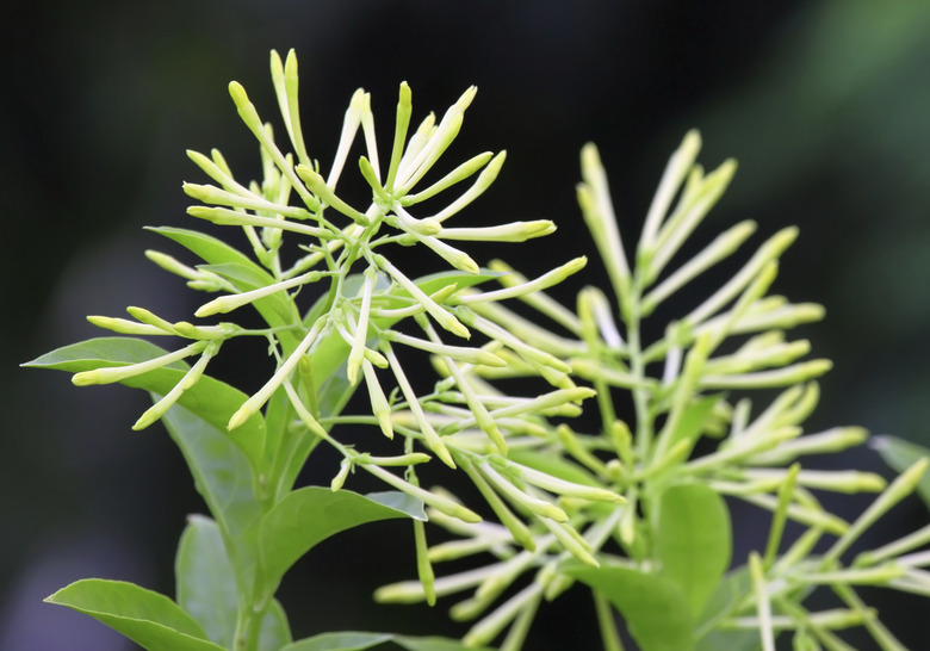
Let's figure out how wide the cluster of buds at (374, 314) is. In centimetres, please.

It's about 6.3cm across.

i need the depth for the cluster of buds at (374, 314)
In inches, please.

About 9.9in from the camera.

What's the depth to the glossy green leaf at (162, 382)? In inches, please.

I'd estimate 9.7in.

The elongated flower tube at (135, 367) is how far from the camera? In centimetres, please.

About 23.4cm.

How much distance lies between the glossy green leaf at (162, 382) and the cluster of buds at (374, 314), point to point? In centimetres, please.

It comes to 3.5cm.

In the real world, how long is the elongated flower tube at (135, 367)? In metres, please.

Around 0.020m, longest side.

